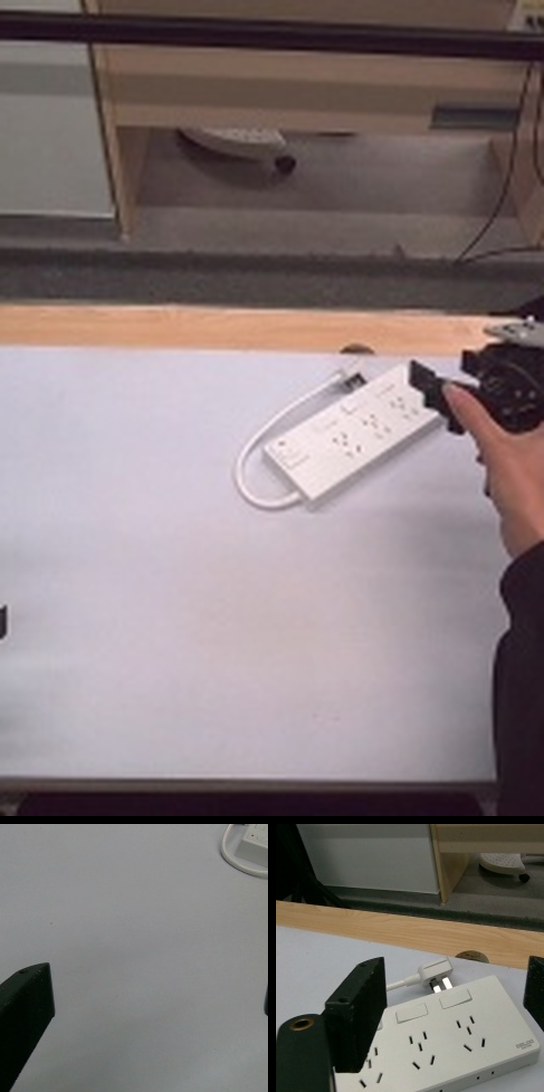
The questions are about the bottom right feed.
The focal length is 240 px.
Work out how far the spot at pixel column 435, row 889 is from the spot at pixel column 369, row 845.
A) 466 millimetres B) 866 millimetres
A)
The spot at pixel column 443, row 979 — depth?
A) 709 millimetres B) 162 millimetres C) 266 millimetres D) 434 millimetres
C)
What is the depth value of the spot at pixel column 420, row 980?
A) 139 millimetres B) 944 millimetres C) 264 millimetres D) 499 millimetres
C)
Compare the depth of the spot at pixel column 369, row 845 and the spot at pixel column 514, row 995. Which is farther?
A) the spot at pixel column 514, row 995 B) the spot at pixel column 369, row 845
B)
